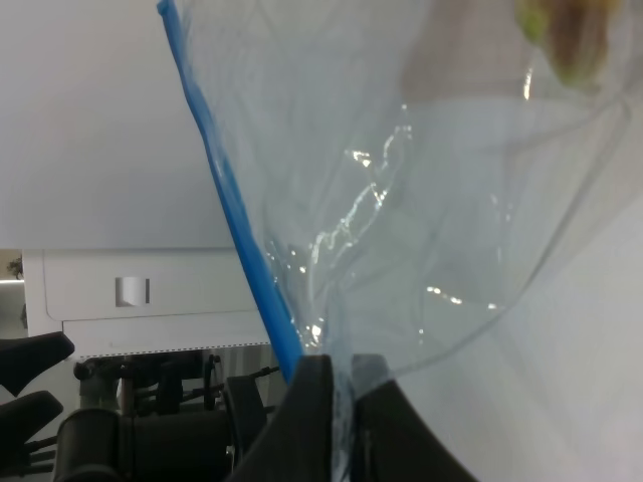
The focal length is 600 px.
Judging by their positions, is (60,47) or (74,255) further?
(74,255)

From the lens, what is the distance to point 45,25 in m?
0.537

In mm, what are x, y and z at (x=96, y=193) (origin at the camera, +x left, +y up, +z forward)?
(234, 54, 641)

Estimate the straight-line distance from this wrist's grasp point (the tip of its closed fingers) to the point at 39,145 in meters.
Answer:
0.571

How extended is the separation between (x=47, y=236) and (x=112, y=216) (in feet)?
0.239

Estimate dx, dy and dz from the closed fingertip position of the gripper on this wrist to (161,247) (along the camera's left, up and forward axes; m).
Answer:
(0.187, 0.028, 0.580)

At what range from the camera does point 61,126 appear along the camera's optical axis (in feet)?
1.945

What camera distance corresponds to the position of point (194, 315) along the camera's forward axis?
79.2 cm

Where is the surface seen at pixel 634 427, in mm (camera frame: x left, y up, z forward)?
(-46, -27, 90)

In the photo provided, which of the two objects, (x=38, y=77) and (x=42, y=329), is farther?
(x=42, y=329)

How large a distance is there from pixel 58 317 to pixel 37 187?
201mm

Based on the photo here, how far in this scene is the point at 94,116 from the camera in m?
0.592

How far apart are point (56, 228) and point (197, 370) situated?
2.133 feet

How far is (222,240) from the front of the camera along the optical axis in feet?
2.301

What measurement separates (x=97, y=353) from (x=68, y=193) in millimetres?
260

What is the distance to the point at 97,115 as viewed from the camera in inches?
23.33

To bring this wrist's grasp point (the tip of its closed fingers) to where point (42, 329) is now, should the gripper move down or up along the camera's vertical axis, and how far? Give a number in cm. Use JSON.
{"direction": "down", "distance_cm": 7.6}

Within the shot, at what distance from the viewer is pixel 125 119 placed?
0.599 m

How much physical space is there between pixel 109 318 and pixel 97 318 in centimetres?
1.3

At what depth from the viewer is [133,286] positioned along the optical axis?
74.8cm

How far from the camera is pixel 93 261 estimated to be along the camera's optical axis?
2.364ft

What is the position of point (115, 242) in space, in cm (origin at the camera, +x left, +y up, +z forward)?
(22.8, 0.3, 67.9)

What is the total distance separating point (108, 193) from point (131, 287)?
0.151 meters
